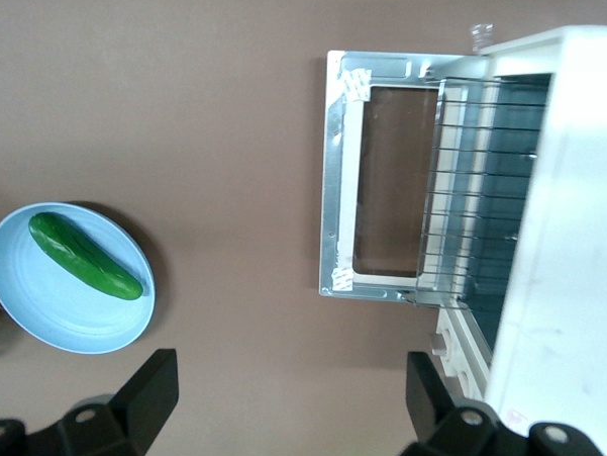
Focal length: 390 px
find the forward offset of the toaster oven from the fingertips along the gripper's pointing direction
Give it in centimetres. 28 cm.
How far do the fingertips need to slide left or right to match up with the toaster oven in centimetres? Right by 19 cm.
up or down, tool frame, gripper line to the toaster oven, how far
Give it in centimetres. Up by 7 cm.
